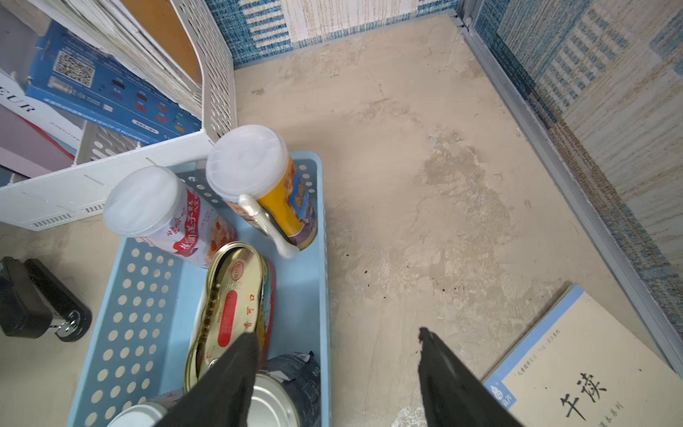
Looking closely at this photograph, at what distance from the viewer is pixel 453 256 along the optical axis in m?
0.289

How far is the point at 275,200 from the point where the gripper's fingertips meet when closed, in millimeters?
133

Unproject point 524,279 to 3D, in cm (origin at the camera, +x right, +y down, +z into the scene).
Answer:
(21.2, 7.2, 27.2)

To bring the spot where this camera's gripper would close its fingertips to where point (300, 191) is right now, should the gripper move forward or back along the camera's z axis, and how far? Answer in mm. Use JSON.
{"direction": "forward", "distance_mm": 146}

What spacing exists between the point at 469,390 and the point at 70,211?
520 mm

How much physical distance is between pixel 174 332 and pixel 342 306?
0.668 feet

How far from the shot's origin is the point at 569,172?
35.8cm

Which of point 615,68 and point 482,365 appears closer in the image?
point 482,365

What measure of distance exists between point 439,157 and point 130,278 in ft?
1.299

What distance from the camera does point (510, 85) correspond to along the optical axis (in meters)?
0.429

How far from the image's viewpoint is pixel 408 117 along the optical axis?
0.373 metres

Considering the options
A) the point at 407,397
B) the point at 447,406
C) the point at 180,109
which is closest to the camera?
the point at 447,406

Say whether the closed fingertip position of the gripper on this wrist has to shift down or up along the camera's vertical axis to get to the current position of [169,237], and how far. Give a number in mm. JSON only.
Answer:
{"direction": "up", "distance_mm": 28}

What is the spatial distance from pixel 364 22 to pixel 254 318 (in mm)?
529

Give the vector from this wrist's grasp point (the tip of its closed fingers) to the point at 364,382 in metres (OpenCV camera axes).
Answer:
(0.028, 0.116, 0.156)

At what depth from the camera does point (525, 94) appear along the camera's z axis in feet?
1.341

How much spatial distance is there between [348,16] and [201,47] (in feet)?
0.932

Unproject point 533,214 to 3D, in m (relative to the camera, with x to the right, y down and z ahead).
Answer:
(0.243, 0.003, 0.298)

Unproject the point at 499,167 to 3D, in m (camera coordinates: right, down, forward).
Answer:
(0.220, -0.057, 0.326)

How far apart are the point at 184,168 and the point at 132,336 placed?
0.171 metres

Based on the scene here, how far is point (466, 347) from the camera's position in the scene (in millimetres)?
253

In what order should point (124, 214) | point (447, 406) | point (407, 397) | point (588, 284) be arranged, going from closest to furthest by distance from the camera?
1. point (447, 406)
2. point (124, 214)
3. point (407, 397)
4. point (588, 284)

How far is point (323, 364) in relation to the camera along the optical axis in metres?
0.186

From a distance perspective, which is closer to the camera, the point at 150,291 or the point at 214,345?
the point at 214,345

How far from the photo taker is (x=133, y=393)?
0.785 feet

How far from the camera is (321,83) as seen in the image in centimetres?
42.3
